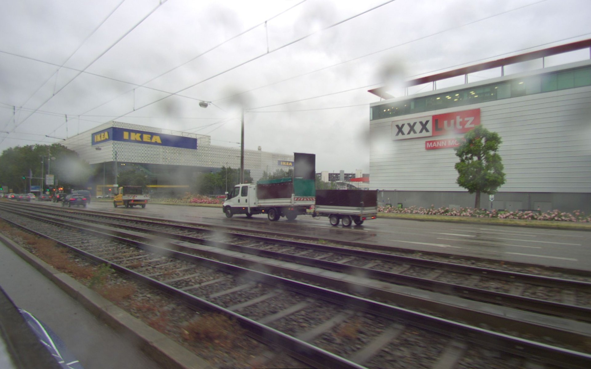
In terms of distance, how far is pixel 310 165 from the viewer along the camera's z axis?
30137mm

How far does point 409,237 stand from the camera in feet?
34.8

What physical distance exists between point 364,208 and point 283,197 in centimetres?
488

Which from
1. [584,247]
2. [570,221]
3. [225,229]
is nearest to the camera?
[584,247]

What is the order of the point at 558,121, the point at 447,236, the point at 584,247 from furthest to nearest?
the point at 558,121
the point at 447,236
the point at 584,247

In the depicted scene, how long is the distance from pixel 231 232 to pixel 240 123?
91.5ft

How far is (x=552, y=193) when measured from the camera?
52854mm

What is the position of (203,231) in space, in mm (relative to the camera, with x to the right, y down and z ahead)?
(-3440, 1833, 12083)

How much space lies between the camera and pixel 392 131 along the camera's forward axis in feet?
236

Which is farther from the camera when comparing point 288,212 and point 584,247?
point 288,212

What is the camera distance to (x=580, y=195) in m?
50.4

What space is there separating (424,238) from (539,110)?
6046cm

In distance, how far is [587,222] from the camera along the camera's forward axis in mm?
14918

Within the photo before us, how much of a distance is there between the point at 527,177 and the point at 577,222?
160ft

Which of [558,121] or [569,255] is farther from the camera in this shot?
[558,121]

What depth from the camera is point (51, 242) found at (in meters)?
9.14

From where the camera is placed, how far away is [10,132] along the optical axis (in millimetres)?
20964

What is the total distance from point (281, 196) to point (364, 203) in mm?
5007

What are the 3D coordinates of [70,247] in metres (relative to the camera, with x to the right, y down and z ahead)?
(-6.11, 1.74, 8.51)

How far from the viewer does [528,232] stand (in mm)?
12166

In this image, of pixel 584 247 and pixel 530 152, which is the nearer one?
pixel 584 247

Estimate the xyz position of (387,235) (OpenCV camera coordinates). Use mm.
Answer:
(3504, 1844, 11130)

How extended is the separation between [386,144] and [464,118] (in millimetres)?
17174
